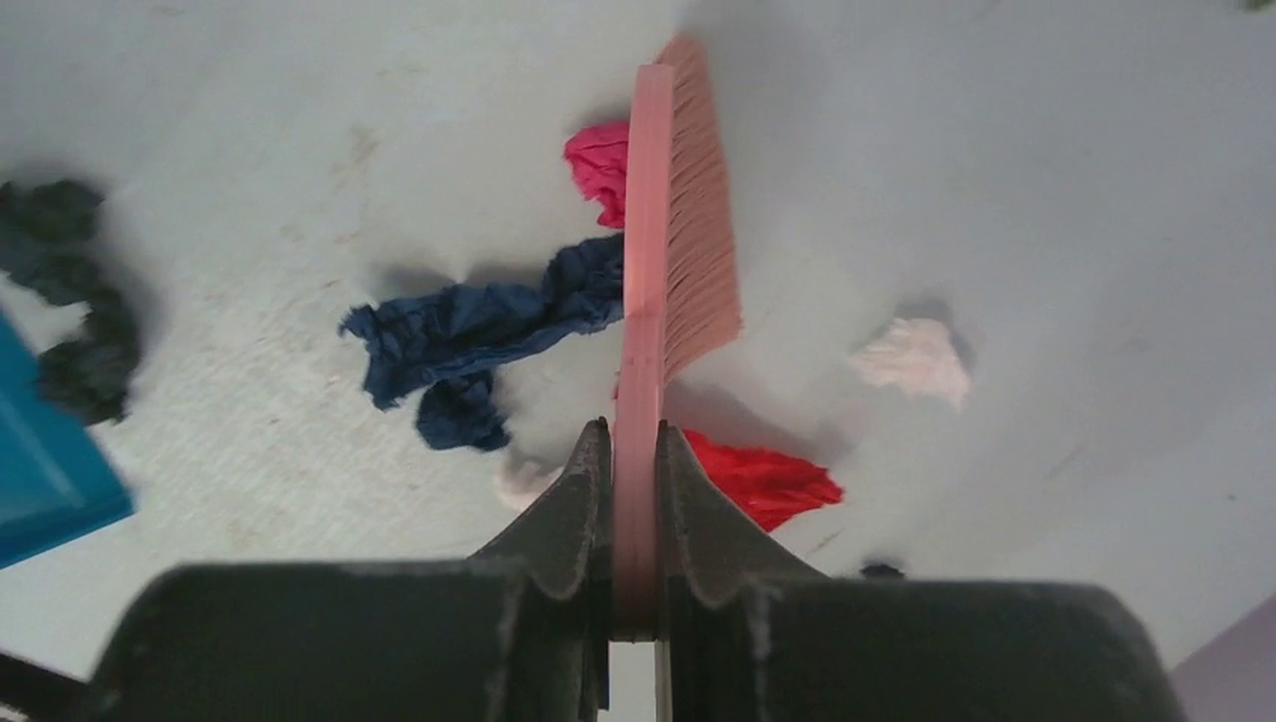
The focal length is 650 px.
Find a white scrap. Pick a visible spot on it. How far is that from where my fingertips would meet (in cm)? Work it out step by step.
Where the fingertips would meet: at (636, 435), depth ≈ 14.9 cm
White scrap: at (911, 360), depth ≈ 30.2 cm
Ahead = object depth - fingertip depth = 30.2 - 14.9 = 15.3 cm
Right of the fingertips ≈ 12.6 cm
Down from the fingertips ≈ -1.7 cm
Distance = sqrt(ahead^2 + right^2 + down^2) = sqrt(15.3^2 + 12.6^2 + (-1.7)^2) = 19.9 cm
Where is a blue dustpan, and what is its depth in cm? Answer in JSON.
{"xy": [63, 497], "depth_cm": 23.9}
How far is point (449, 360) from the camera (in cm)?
24.4
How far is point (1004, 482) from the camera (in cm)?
34.8
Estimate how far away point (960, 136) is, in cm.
26.2
